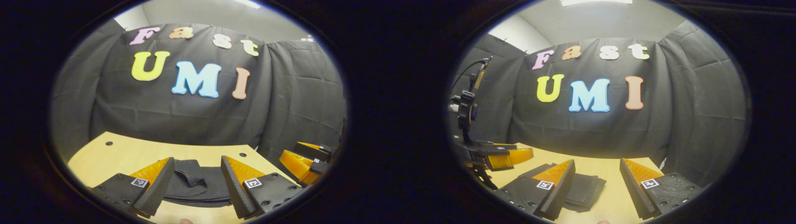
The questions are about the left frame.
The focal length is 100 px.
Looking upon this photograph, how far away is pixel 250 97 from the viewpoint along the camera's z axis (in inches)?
35.17

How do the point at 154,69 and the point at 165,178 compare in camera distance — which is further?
the point at 154,69

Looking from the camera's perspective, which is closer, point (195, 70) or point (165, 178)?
point (165, 178)

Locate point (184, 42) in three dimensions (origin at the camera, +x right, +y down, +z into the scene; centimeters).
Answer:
(-14.3, -79.6, 72.3)

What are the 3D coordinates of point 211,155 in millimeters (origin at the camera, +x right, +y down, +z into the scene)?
(87, 322, 622)

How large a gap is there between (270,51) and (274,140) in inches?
46.96

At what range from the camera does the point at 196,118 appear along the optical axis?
0.86 m

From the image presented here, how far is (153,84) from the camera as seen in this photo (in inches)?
30.85

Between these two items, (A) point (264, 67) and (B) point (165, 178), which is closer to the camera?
(B) point (165, 178)

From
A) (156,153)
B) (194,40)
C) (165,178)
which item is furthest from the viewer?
(194,40)

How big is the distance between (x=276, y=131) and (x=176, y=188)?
999 mm

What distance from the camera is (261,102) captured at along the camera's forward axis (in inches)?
35.01

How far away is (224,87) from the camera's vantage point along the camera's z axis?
0.83m

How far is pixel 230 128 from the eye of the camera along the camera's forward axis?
91.3 centimetres

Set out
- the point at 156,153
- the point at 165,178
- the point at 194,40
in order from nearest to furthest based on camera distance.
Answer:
the point at 165,178 → the point at 156,153 → the point at 194,40

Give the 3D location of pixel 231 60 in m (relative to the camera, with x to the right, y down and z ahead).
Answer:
(0.313, -0.592, 0.797)

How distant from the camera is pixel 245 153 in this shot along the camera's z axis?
68.4 centimetres

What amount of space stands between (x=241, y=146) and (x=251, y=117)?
338mm

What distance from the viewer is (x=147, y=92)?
79.5cm

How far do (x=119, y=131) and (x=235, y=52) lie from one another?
154.9cm

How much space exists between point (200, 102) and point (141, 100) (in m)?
0.55

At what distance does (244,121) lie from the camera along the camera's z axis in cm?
92.5

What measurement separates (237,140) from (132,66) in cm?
137.7
